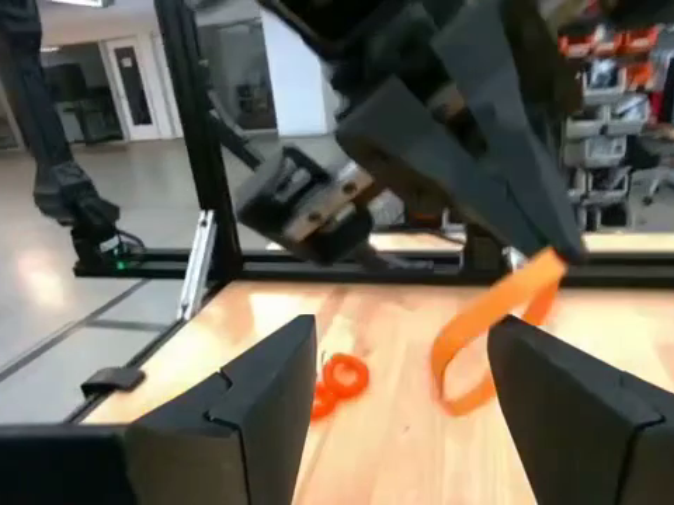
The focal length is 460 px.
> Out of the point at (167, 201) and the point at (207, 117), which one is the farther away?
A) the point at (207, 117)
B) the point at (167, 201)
B
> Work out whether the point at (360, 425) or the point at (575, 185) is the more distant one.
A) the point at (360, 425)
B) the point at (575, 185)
B
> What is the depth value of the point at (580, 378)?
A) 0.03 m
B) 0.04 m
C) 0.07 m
C
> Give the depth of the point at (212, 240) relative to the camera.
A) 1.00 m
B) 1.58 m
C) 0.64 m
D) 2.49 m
C
